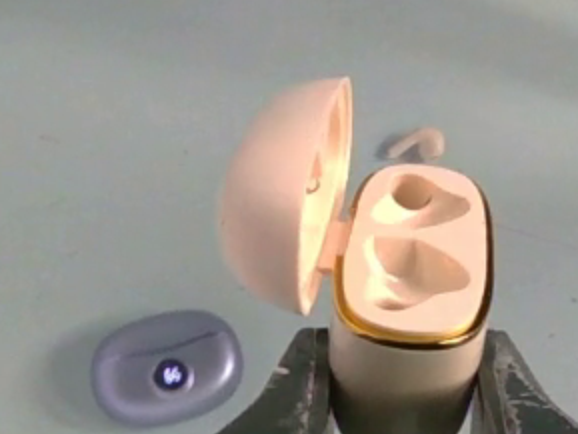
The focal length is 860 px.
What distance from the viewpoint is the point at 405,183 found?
12.3 centimetres

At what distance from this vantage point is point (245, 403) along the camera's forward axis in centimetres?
39.5

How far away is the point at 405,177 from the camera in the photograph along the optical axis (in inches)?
4.82

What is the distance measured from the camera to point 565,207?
457 mm

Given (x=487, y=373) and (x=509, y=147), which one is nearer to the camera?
(x=487, y=373)

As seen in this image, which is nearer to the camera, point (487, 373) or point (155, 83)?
point (487, 373)

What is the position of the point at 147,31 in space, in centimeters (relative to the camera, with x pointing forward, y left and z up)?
(49.7, 7.6, 10.3)

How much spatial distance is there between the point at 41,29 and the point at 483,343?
1.379 ft

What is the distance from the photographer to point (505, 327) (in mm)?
420

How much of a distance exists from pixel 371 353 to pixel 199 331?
277 millimetres

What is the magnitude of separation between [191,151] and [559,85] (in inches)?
8.59

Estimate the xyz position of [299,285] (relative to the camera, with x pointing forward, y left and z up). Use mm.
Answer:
(116, -2, -9)

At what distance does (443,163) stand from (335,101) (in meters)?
0.348

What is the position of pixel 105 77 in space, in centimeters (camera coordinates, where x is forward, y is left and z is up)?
(47.9, 9.5, 7.4)

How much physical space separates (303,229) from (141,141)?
1.173ft

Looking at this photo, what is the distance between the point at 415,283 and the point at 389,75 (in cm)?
38.8

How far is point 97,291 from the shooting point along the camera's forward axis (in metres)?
0.418

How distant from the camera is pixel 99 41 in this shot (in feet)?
1.611

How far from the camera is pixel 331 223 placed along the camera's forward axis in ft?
0.402

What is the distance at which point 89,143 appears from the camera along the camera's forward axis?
45.8 cm

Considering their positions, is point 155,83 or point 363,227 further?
point 155,83
